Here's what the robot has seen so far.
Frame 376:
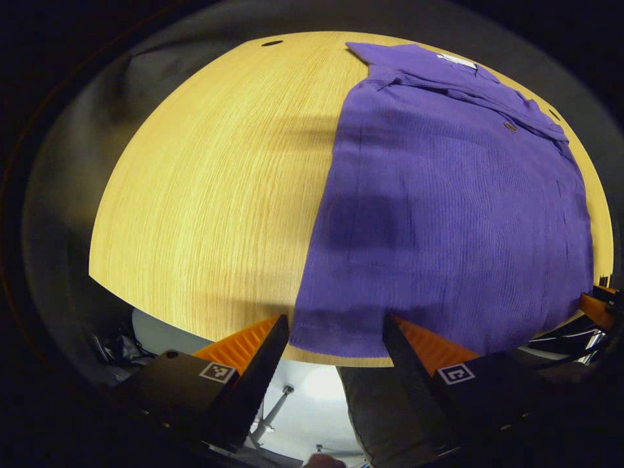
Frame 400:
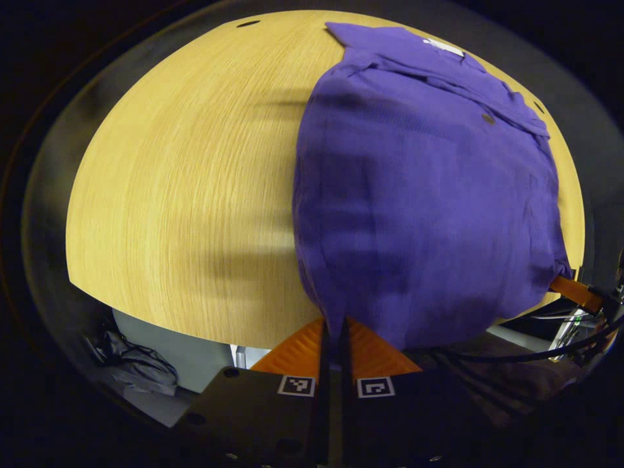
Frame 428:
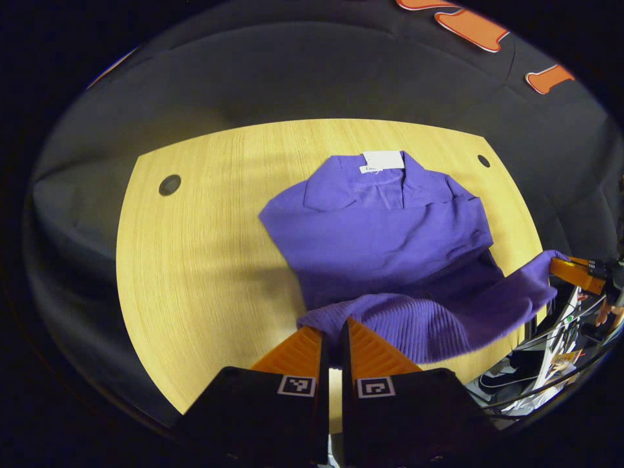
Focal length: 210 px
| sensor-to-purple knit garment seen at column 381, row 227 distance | 0.366 m. |
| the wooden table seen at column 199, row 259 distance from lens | 0.346 m. |
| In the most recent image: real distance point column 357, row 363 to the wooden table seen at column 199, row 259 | 0.351 m. |
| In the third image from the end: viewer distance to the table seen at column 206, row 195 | 0.209 m. |
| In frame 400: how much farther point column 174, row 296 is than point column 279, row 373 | 0.098 m. |
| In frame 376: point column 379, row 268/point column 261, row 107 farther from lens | Point column 261, row 107. |
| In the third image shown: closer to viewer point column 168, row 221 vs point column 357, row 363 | Point column 357, row 363. |
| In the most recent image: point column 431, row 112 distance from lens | 0.408 m. |
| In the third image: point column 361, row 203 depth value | 0.380 m. |
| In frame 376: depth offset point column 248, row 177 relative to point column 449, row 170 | 0.042 m. |
